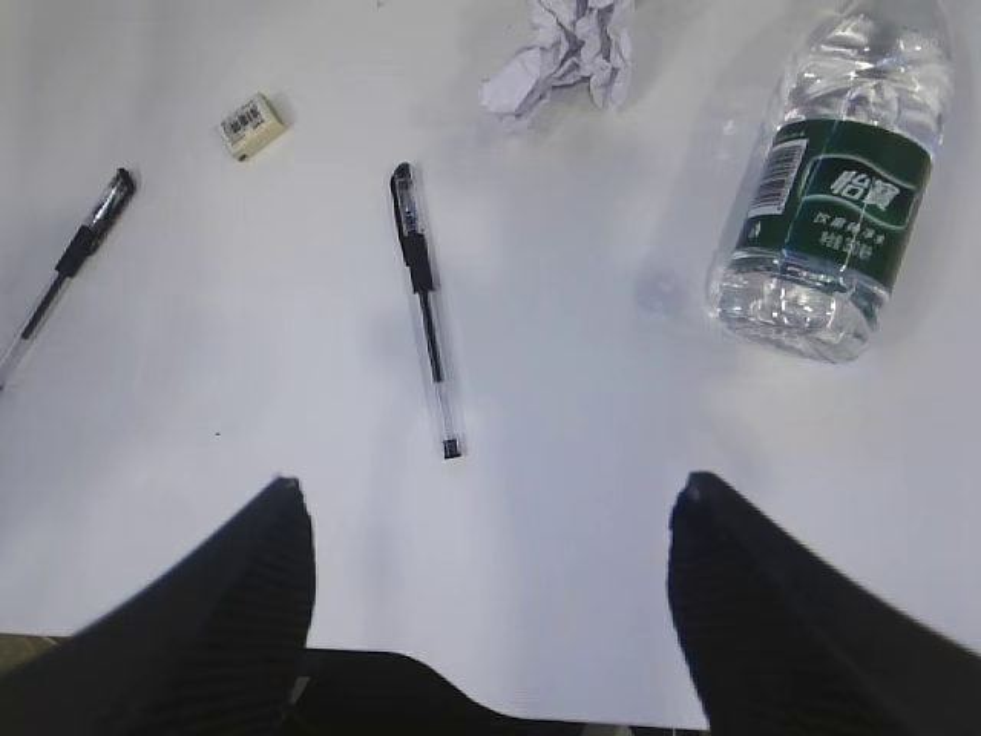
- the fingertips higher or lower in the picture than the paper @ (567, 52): Lower
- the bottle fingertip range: 0.216 m
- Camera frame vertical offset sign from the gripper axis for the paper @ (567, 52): Up
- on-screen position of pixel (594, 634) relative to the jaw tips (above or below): Below
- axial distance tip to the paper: 0.259 m
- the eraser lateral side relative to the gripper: Left
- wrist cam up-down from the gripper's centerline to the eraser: Up by 0.009 m
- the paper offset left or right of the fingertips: Right by 0.041 m
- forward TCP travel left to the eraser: 0.321 m
